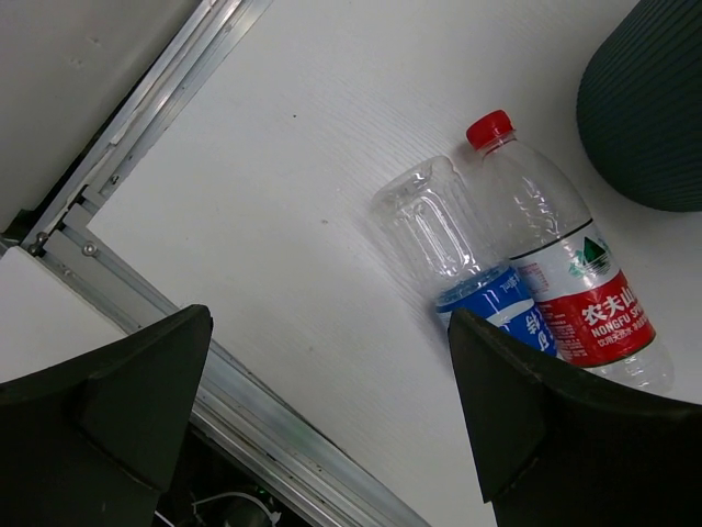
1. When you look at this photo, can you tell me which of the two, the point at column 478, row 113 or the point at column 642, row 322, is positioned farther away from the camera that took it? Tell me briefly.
I think the point at column 478, row 113.
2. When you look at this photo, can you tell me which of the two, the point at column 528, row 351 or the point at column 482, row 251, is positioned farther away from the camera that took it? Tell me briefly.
I think the point at column 482, row 251.
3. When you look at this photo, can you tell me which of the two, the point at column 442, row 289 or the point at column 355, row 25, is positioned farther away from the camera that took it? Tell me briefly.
I think the point at column 355, row 25.
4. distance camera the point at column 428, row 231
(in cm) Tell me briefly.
About 28.8 centimetres.
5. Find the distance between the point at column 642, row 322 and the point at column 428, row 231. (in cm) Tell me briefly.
It comes to 15.3 centimetres.
